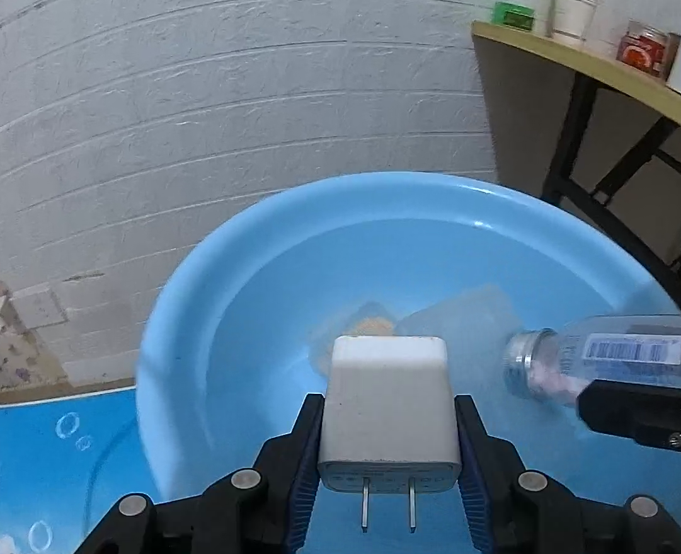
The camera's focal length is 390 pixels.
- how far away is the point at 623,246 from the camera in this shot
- 17.6 inches
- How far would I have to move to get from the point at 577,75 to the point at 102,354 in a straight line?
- 41.3 inches
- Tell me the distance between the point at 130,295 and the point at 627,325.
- 29.5 inches
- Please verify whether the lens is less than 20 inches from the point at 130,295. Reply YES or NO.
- NO
